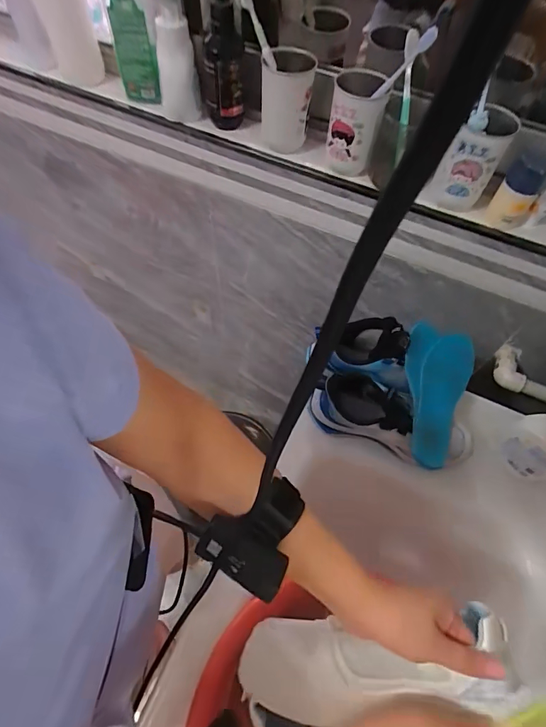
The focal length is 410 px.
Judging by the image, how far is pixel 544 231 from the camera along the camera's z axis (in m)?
0.62

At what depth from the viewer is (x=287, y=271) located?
0.84 metres

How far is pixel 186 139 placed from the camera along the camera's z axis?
71.1 cm

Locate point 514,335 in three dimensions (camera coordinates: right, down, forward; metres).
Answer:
(0.433, -0.050, 0.727)

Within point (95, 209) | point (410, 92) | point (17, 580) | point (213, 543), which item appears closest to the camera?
point (17, 580)

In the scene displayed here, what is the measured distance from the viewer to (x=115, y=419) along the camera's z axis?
0.876ft

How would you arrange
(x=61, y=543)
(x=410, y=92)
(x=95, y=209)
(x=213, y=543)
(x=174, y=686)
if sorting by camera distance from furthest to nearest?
(x=95, y=209) → (x=410, y=92) → (x=174, y=686) → (x=213, y=543) → (x=61, y=543)

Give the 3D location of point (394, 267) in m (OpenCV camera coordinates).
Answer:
(0.210, -0.166, 0.700)

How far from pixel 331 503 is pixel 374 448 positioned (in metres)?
0.11

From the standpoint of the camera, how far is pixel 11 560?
0.695ft

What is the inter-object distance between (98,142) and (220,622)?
886 mm

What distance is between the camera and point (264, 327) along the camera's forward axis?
1.10 metres

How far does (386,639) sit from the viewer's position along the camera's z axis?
33.6cm

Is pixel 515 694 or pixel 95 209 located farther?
pixel 95 209

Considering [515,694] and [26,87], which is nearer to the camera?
[515,694]

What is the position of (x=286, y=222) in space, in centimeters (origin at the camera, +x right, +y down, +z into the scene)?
(2.6, -26.4, 75.7)

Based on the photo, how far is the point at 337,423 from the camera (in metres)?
0.57

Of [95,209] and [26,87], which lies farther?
[95,209]

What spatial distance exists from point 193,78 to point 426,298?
53.2 cm

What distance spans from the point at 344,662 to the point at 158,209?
35.01 inches

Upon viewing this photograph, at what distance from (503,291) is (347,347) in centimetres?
27.8

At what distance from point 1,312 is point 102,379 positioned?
0.07m

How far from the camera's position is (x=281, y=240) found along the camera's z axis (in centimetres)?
79.2
